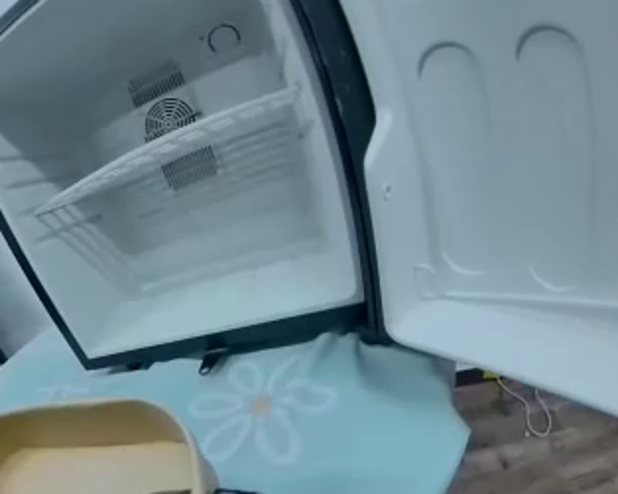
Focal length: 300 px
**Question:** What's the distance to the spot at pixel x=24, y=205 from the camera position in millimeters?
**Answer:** 283

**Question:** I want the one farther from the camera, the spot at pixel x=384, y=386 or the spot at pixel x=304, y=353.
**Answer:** spot at pixel x=304, y=353

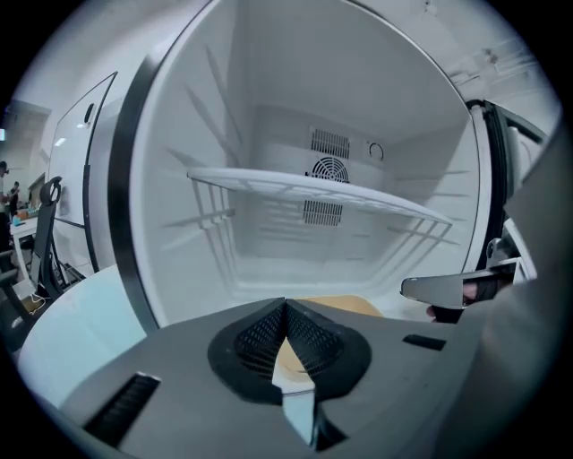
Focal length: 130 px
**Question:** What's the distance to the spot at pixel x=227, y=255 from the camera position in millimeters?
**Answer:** 197

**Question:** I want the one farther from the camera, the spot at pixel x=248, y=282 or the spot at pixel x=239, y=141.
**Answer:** spot at pixel x=248, y=282

